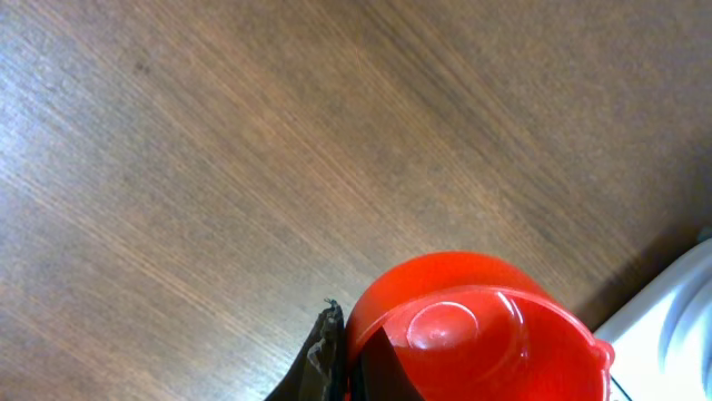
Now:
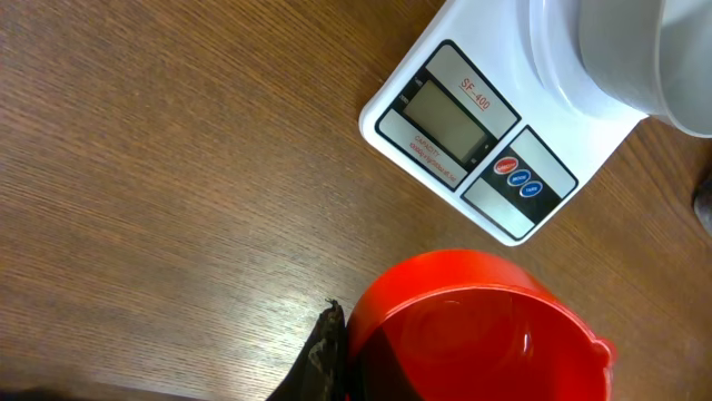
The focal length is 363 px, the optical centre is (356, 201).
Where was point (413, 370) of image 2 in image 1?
moved
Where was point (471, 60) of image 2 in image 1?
[615, 378]
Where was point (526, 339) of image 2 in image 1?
moved
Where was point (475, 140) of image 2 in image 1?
out of view
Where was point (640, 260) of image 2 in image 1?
out of view
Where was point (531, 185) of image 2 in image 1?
out of view
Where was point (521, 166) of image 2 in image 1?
out of view
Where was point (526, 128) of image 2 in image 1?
out of view
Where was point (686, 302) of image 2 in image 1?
out of view
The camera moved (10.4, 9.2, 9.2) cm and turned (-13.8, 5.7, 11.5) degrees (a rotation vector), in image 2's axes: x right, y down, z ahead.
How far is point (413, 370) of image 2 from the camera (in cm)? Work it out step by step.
In image 1: it moved, so can't triangulate
Depth by eye ≈ 11.3 cm
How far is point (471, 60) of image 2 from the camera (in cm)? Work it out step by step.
In image 1: (615, 378)
Lens distortion: small
Corrected for the turn = (615, 378) rotated by (13.8, -5.7, -11.5) degrees = (568, 229)
Shift in y = 229 - 60 = 169 px
Pixels from centre = 229 - 201 = 28 px
Depth = (focal length * move down - pixels from centre * move ahead) / shift = (363 * 9.2 - 28 * 9.2) / 169 = (3339.6 - 257.6) / 169 = 3082 / 169 = 18.2 cm
